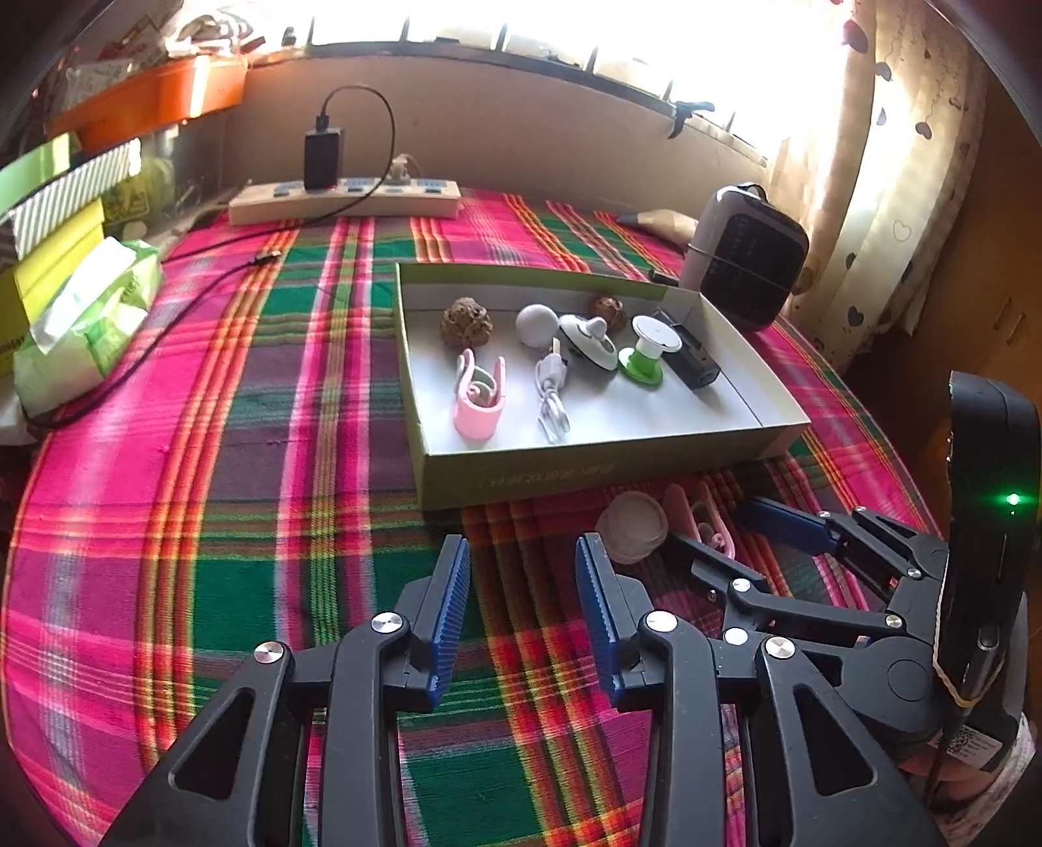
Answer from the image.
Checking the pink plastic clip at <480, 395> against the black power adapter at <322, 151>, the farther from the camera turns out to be the black power adapter.
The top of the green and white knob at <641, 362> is 3 centimeters above the tabletop.
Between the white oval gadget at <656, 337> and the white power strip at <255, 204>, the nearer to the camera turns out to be the white oval gadget.
